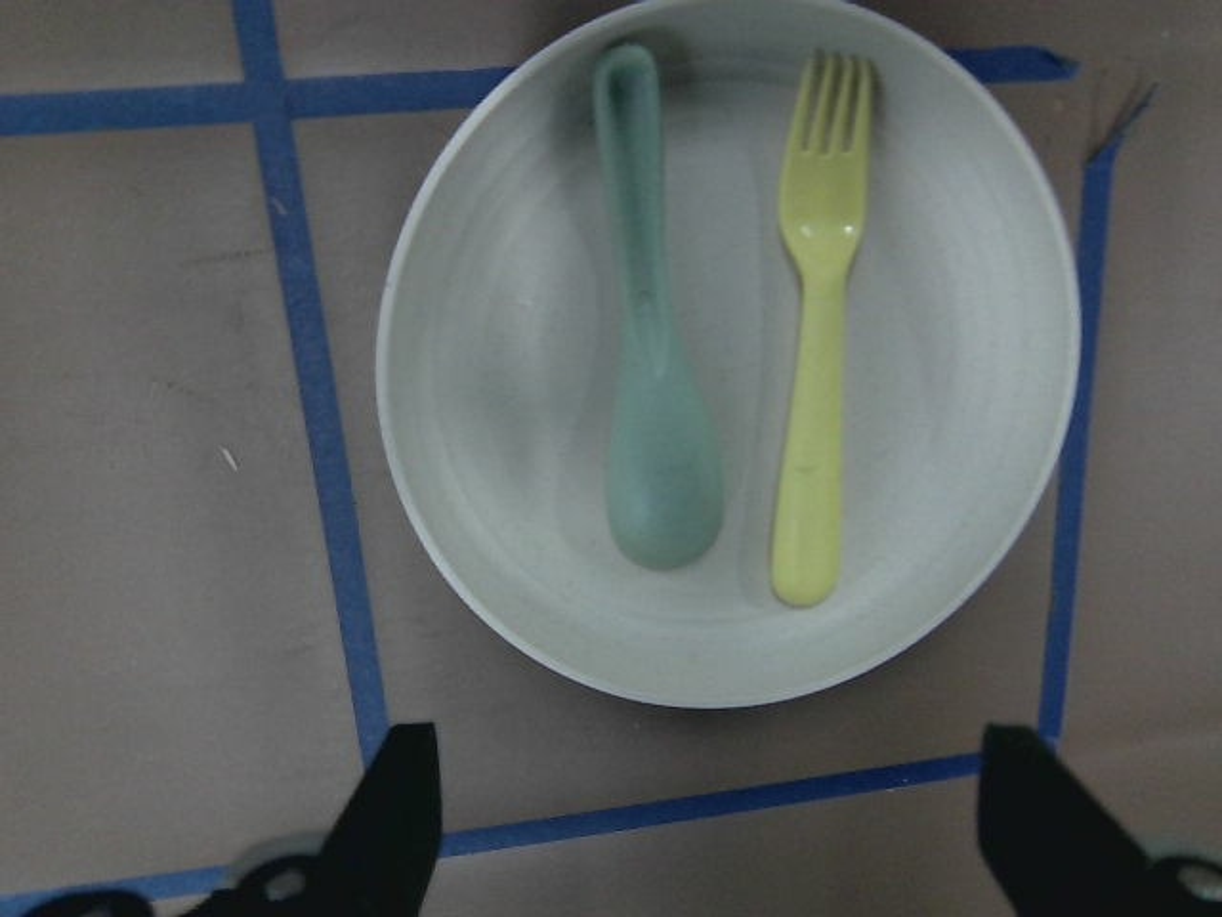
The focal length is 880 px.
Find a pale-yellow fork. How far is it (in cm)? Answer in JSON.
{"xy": [821, 344], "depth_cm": 25.1}
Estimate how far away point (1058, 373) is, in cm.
25.7
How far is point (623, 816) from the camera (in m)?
0.31
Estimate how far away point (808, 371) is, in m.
0.25
